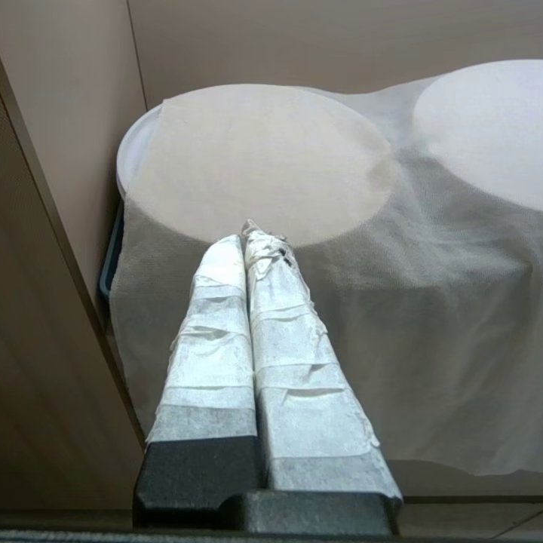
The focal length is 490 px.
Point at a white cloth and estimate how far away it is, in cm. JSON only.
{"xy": [473, 317], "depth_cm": 37.1}
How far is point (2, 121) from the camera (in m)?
0.248
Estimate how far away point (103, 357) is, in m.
0.399
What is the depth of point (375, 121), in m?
0.454
